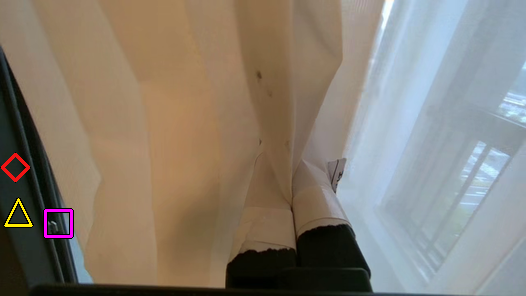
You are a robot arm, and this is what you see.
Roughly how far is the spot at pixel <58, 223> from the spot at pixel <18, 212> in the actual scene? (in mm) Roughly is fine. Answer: About 81 mm.
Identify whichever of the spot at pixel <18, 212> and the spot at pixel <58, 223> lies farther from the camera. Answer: The spot at pixel <58, 223>.
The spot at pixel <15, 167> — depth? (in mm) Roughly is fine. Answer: About 376 mm.
